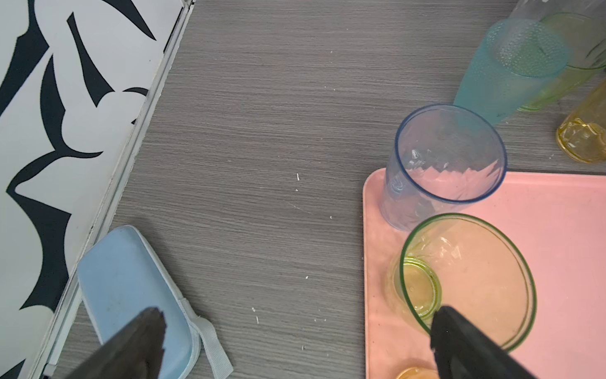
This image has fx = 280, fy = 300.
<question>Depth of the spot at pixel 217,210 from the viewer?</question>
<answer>approx. 371 mm</answer>
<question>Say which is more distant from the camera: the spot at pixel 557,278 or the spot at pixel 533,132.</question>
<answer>the spot at pixel 533,132</answer>
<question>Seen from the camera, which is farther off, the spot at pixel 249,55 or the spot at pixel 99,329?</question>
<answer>the spot at pixel 249,55</answer>
